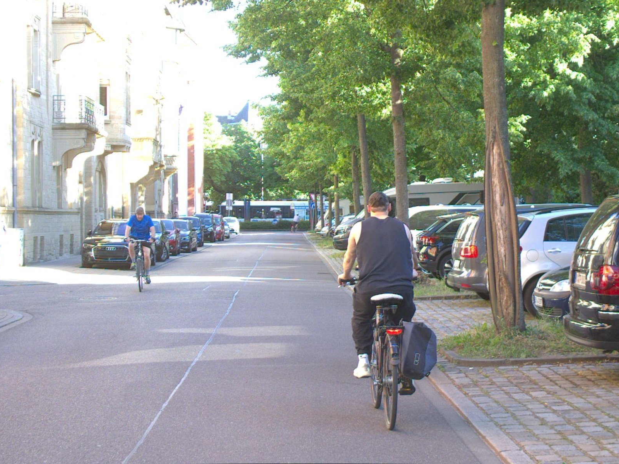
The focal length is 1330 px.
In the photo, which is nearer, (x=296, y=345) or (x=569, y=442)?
(x=569, y=442)

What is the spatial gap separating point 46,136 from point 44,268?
637 centimetres

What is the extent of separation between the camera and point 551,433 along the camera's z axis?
31.0 feet

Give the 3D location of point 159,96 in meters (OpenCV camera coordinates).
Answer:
(-7.44, -6.66, 65.51)

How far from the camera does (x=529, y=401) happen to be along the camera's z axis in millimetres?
11080

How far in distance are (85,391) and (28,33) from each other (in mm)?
29229

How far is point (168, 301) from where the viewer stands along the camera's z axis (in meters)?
23.5

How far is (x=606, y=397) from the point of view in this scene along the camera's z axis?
439 inches

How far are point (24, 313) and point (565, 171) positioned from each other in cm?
2169

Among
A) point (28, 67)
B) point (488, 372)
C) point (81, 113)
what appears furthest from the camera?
point (81, 113)

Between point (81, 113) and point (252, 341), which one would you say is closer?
point (252, 341)

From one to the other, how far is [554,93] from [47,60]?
1727 centimetres

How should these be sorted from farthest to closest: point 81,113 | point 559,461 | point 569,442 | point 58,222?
point 81,113 > point 58,222 > point 569,442 > point 559,461

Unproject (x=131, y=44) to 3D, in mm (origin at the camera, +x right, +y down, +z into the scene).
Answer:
(-7296, -7637, 54211)

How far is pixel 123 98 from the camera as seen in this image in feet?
178

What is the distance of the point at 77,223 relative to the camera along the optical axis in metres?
46.6

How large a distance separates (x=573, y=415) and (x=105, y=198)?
44.4 meters

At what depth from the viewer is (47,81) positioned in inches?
1650

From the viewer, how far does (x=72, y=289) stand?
28.5 metres

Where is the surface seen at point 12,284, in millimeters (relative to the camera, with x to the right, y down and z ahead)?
(-6807, 1206, 30389)

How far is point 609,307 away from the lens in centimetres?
1172

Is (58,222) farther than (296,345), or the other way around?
(58,222)

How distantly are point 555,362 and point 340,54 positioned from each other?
699 inches
